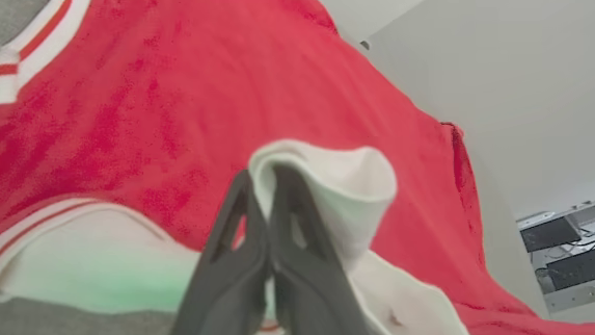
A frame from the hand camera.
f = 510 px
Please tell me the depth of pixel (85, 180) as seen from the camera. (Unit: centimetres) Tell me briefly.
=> Pixel (85, 180) has a depth from the camera of 19.9 cm.
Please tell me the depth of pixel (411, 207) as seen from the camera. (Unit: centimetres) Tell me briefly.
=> Pixel (411, 207) has a depth from the camera of 38.6 cm.
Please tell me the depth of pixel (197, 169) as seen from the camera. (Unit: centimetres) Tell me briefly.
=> Pixel (197, 169) has a depth from the camera of 24.4 cm.
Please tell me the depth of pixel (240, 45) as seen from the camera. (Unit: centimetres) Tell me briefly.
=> Pixel (240, 45) has a depth from the camera of 31.6 cm.
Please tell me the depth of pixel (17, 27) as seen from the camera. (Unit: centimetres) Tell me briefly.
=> Pixel (17, 27) has a depth from the camera of 19.9 cm.
